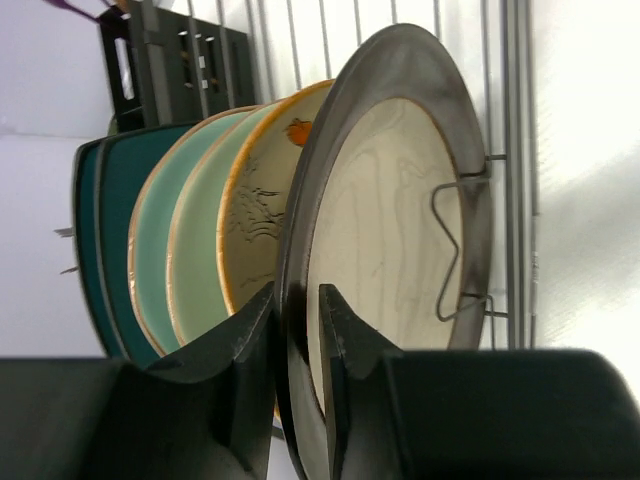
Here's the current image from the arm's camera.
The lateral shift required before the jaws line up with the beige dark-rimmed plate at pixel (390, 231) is 4cm to the right.
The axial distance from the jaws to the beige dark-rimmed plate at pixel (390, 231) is 5cm.
